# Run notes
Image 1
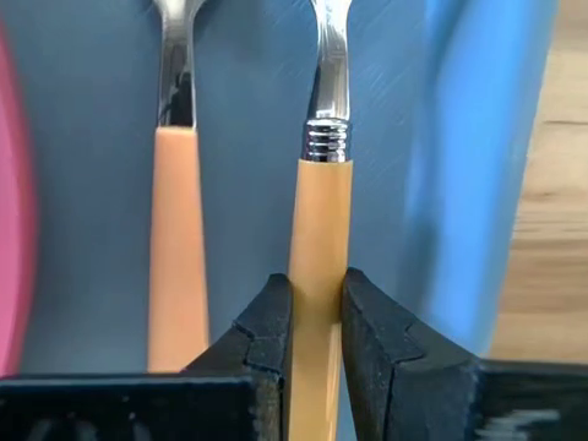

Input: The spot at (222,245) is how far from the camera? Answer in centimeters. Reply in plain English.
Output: Somewhere near 11.8 centimeters.
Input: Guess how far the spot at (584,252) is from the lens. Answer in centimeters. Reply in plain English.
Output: I'd estimate 14.4 centimeters.
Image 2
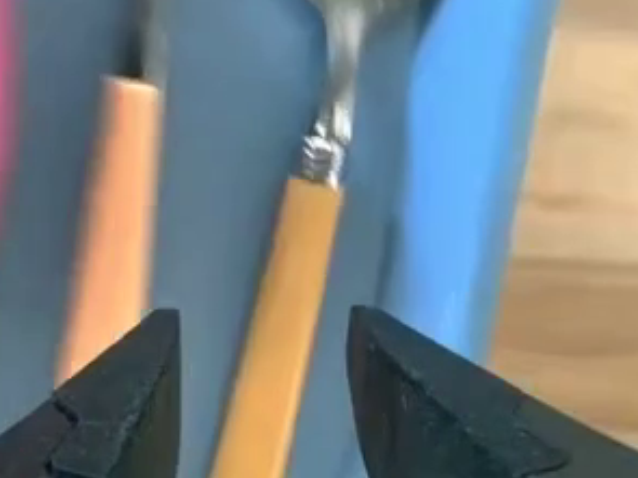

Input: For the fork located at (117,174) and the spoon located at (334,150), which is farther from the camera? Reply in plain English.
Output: The farther one is the spoon.
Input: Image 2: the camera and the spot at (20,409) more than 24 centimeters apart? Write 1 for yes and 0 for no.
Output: 0
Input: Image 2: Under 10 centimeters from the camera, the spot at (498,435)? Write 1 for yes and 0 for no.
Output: 1
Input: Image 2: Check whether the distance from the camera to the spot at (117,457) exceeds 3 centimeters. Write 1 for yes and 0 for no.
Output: 1
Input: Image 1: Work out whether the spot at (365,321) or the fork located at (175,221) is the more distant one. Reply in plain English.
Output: Probably the fork located at (175,221).
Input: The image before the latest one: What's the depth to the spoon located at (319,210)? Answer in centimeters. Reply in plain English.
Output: Depth: 9.7 centimeters.
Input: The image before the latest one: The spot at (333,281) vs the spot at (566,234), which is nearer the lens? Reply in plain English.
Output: The spot at (333,281) is the nearer one.
